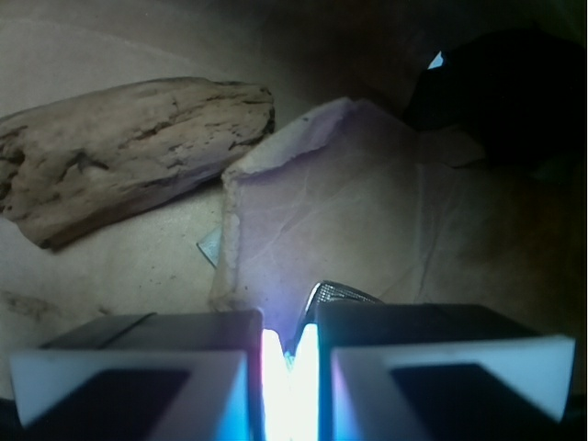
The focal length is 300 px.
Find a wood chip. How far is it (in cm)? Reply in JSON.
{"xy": [128, 152], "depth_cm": 5.3}
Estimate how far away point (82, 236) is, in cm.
6.2
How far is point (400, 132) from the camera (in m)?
0.08
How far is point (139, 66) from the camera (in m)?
0.07
